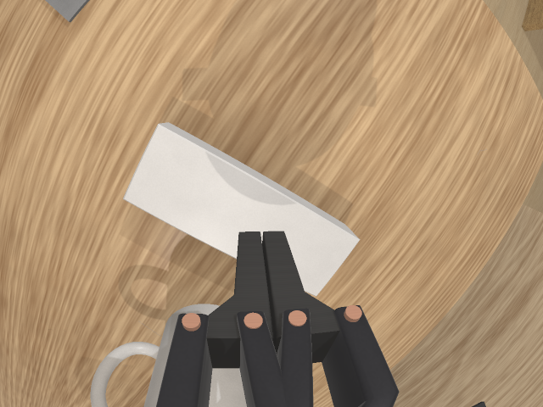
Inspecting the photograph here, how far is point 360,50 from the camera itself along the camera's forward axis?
6.03 inches

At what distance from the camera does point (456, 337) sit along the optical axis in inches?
16.74

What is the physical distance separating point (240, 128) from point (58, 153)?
123 millimetres

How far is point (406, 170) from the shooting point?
0.18m

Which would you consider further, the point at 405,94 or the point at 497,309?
the point at 497,309

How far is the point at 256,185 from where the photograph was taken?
0.14 metres

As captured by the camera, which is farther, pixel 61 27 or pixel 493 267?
pixel 493 267

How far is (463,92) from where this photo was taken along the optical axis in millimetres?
170

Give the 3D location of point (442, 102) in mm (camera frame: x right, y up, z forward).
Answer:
(126, 72, 170)

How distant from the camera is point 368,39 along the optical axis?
0.15 meters

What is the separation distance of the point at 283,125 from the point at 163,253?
0.375ft

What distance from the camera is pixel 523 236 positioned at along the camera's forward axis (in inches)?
15.65

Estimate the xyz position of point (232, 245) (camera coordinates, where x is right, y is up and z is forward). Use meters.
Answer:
(-0.021, -0.023, 0.153)

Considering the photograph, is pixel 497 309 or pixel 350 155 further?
pixel 497 309

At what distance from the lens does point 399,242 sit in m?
0.20

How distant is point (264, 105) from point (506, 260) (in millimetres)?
557

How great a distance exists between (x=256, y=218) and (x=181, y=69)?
9.6cm
